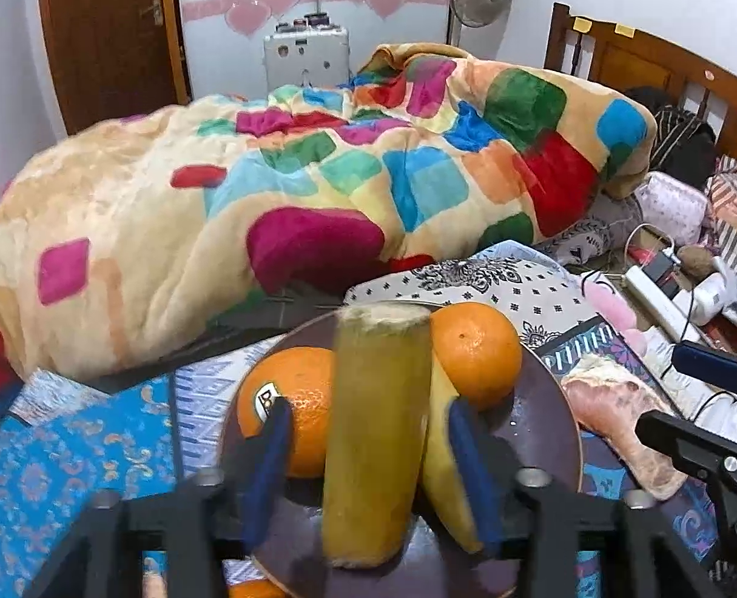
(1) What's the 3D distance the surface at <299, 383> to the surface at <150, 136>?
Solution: 74.9 centimeters
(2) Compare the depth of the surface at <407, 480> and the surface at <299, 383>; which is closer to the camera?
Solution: The surface at <407, 480>
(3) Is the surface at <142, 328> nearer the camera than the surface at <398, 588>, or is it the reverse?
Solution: The surface at <398, 588>
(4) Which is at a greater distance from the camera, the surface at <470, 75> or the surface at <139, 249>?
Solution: The surface at <470, 75>
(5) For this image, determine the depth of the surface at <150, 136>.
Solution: 63.7 centimeters
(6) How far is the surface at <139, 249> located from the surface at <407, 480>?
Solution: 40.3 centimeters
